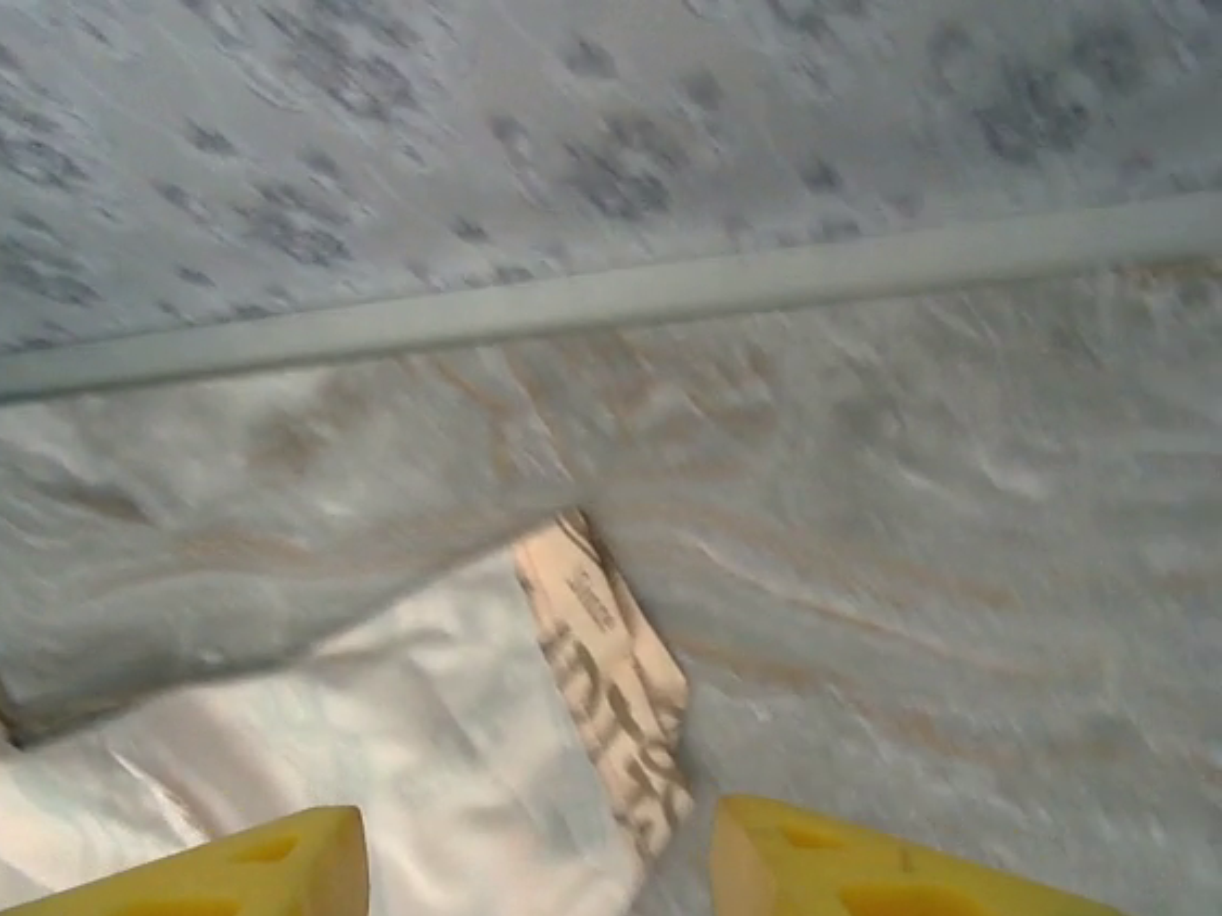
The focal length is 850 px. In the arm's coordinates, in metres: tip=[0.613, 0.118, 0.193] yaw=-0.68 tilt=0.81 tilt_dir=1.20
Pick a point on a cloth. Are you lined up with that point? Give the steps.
Cloth: at (495, 717)
Where the gripper would land, going straight down: (713, 815)
Error right in the image ≈ -0.064 m
Error up in the image ≈ 0.030 m
Image right, in the arm's axes = (cos(yaw), sin(yaw)) = (cos(-0.68), sin(-0.68)) = (0.778, -0.629)
Image up, in the arm's axes = (-sin(yaw), cos(yaw)) = (0.629, 0.778)
Move = error right × image right + error up × image up = -0.064 × (0.778, -0.629) + 0.030 × (0.629, 0.778) = (-0.031, 0.064) m
New position = tip + move = (0.613, 0.118) + (-0.031, 0.064) = (0.582, 0.182) m
Distance to move = √((-0.031)² + 0.064²) = 0.071 m
Lined up (within 0.02 m)? 0.071 ≥ 0.02, so no
